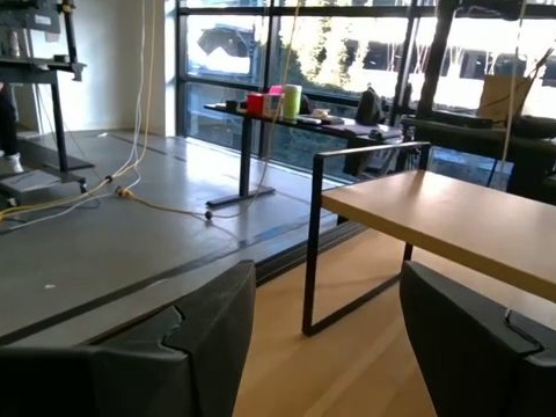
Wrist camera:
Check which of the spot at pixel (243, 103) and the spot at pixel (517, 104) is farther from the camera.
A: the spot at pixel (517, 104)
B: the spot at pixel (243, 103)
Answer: B: the spot at pixel (243, 103)
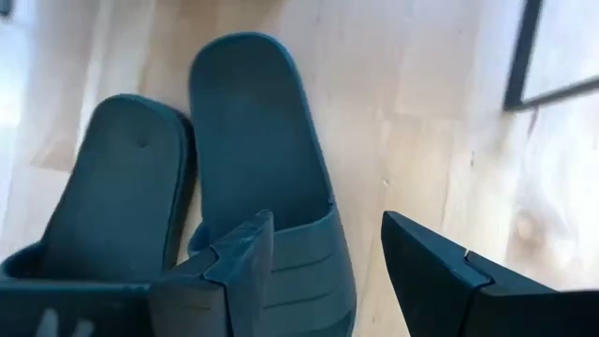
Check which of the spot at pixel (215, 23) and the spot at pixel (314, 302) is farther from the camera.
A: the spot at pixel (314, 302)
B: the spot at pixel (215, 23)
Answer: B: the spot at pixel (215, 23)
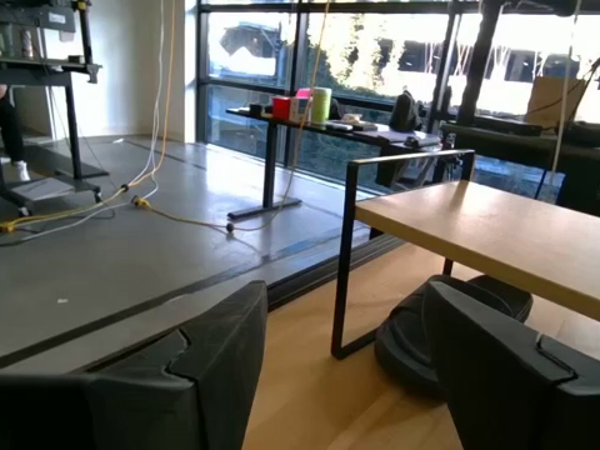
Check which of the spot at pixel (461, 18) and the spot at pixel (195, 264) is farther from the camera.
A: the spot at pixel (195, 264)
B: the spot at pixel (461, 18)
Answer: B: the spot at pixel (461, 18)
